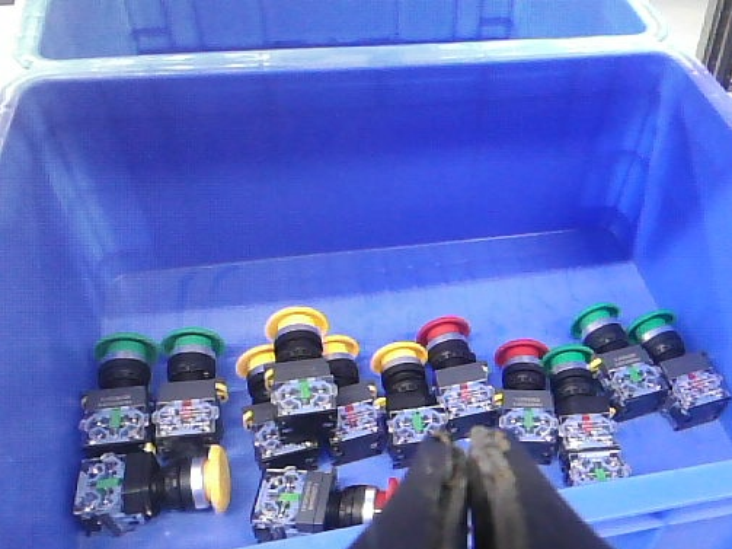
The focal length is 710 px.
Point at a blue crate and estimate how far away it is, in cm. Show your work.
Location: (64, 29)
Edge pixels: (25, 29), (662, 29)
Apparent size = 662 - 25 = 637 px
Physical size ≈ 41.6 cm
Depth = focal length · physical size / apparent size = 710 · 41.6 / 637 = 46.4 cm
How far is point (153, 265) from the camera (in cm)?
52.1
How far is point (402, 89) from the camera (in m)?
0.458
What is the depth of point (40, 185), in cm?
40.7
